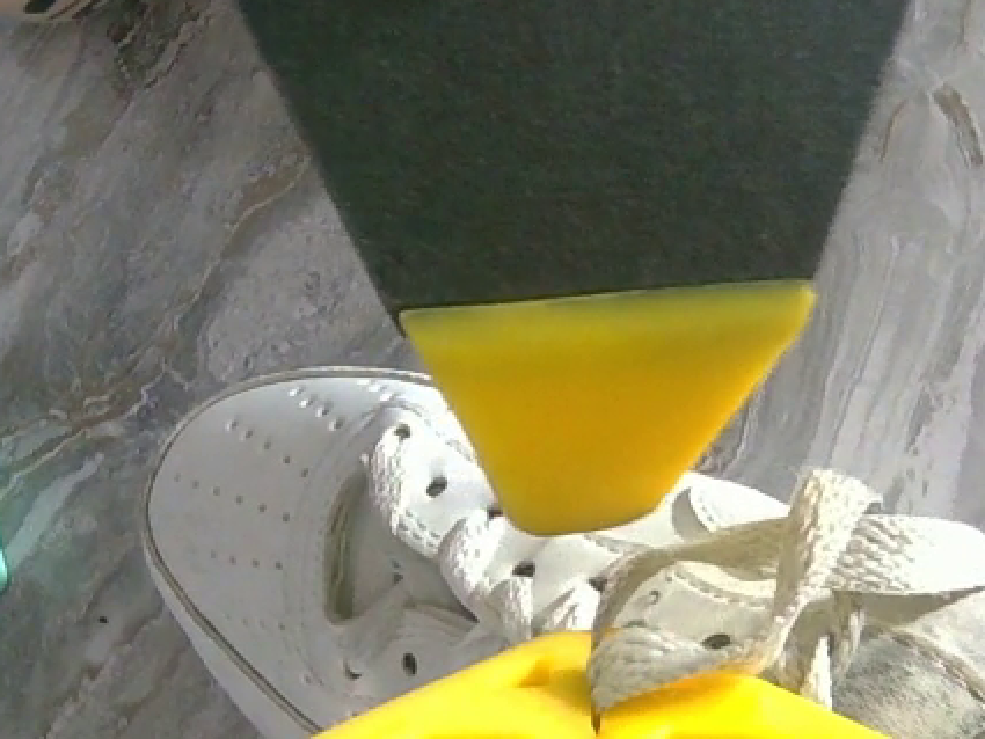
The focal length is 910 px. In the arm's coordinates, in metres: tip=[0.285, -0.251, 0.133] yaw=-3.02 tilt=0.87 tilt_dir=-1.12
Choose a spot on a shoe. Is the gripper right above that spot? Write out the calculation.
Shoe: at (337, 564)
Going straight down, the gripper lands at: (793, 688)
Offset right in the image ≈ -0.069 m
Offset up in the image ≈ 0.022 m
Image right, in the arm's axes = (cos(yaw), sin(yaw)) = (cos(-3.02), sin(-3.02)) = (-0.993, -0.121)
Image up, in the arm's axes = (-sin(yaw), cos(yaw)) = (0.121, -0.993)
Move = offset right × image right + offset up × image up = -0.069 × (-0.993, -0.121) + 0.022 × (0.121, -0.993) = (0.071, -0.013) m
New position = tip + move = (0.285, -0.251) + (0.071, -0.013) = (0.356, -0.264) m
Distance to move = √(0.071² + (-0.013)²) = 0.072 m
Lined up (within 0.02 m)? 0.072 ≥ 0.02, so no
